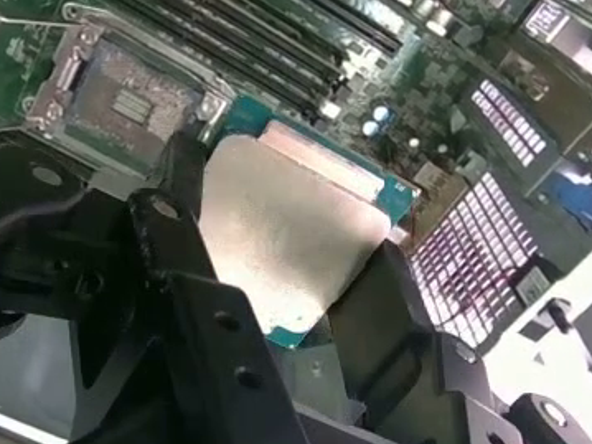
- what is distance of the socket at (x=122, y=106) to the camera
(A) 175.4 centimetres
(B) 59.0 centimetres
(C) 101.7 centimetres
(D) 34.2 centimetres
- D
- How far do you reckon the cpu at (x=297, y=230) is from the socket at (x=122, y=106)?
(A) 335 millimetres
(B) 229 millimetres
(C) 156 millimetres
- B
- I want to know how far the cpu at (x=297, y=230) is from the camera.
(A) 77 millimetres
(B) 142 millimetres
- B
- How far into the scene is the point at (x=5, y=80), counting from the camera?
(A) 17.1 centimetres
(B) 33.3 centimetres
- B
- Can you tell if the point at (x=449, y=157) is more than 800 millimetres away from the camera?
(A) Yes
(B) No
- B
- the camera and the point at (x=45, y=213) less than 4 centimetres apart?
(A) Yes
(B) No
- B
